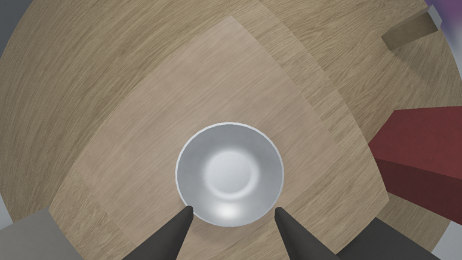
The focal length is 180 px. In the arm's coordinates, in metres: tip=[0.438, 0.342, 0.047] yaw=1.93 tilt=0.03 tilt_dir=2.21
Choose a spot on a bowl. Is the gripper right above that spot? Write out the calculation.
Bowl: pixel (230, 174)
Going straight down, the gripper lands at: (232, 177)
Error right in the picture ≈ -0.003 m
Error up in the picture ≈ 0.006 m
Picture right, in the arm's axes = (cos(yaw), sin(yaw)) = (cos(1.93), sin(1.93)) = (-0.352, 0.936)
Picture up, in the arm's axes = (-sin(yaw), cos(yaw)) = (-0.936, -0.352)
Move = error right × picture right + error up × picture up = -0.003 × (-0.352, 0.936) + 0.006 × (-0.936, -0.352) = (-0.005, -0.005) m
New position = tip + move = (0.438, 0.342) + (-0.005, -0.005) = (0.433, 0.337) m
Distance to move = √((-0.005)² + (-0.005)²) = 0.007 m
Lined up (within 0.02 m)? 0.007 < 0.02, so yes
